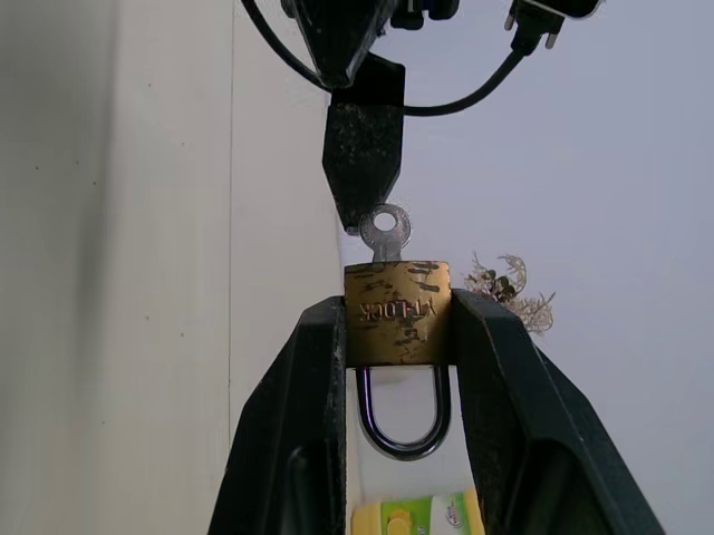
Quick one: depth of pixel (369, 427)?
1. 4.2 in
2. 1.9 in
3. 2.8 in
1
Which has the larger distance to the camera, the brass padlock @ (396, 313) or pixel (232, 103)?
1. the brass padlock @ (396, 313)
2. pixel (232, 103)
2
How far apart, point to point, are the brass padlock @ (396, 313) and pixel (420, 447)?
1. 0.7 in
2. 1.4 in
2
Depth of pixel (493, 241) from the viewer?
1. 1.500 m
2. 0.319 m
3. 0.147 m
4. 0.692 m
4
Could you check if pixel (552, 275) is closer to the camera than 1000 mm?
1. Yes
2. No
1
